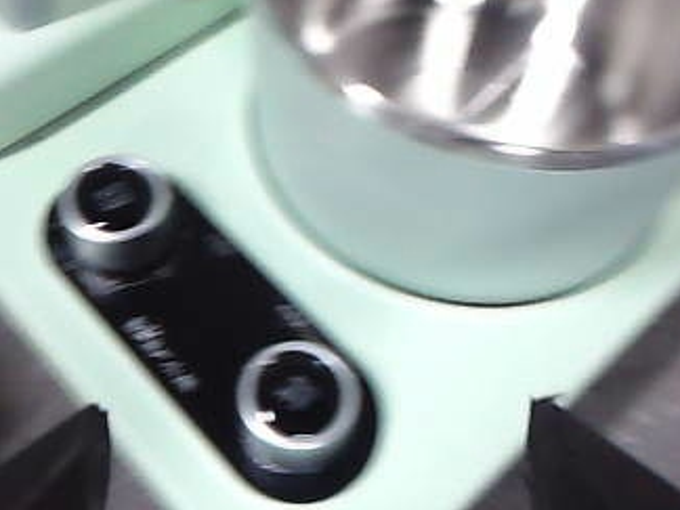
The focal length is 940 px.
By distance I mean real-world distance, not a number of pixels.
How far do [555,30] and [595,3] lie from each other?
0.68 inches

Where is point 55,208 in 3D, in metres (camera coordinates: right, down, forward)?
(-0.094, -0.015, 0.310)

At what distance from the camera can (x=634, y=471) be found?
0.102 metres

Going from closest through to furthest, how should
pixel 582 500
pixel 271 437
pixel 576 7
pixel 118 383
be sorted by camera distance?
pixel 582 500
pixel 271 437
pixel 118 383
pixel 576 7

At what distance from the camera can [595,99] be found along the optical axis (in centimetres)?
33.1

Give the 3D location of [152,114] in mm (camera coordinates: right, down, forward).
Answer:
(-67, -50, 335)

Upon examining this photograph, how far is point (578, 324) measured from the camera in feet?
1.014

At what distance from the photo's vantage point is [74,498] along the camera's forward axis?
0.351ft

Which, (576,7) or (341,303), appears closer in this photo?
(341,303)

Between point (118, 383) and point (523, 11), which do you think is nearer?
point (118, 383)

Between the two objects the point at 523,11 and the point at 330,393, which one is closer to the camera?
the point at 330,393

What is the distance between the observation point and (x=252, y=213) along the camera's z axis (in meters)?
0.319

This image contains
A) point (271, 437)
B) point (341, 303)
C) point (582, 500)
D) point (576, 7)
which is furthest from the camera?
point (576, 7)

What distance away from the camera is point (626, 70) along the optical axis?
0.321 m

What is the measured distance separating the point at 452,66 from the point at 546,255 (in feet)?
0.300

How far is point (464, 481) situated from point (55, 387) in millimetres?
152

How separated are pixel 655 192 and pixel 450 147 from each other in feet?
0.229

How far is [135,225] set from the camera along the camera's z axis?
29.0 cm

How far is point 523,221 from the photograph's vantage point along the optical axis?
263mm

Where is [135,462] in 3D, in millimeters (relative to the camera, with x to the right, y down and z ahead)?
(-60, 60, 278)

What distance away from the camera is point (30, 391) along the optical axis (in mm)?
339

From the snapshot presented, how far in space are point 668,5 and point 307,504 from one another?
190mm

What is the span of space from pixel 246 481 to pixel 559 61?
18.2 centimetres
